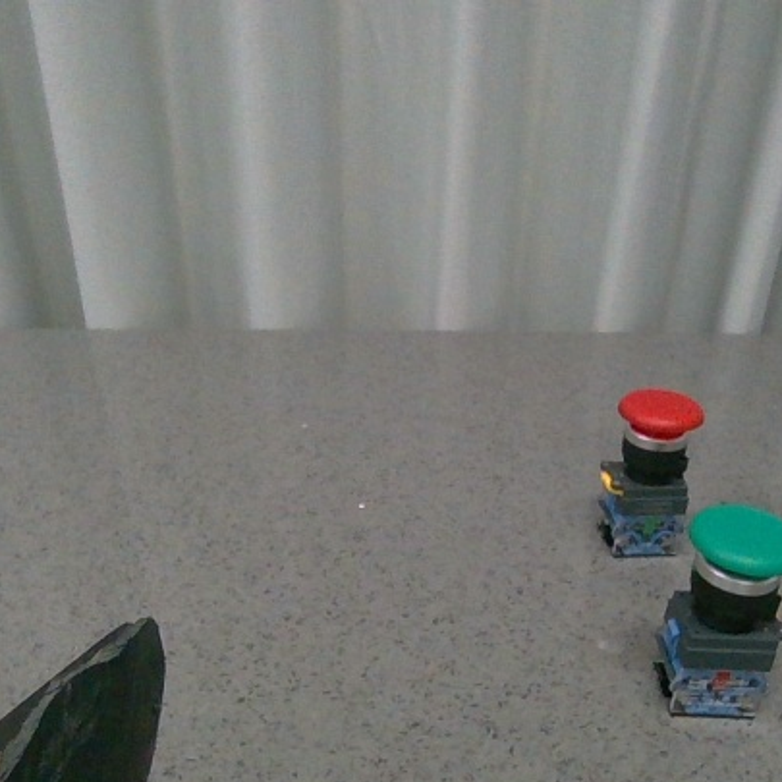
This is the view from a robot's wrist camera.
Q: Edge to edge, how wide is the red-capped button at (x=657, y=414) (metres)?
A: 0.037 metres.
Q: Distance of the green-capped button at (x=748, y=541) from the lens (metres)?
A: 0.262 metres.
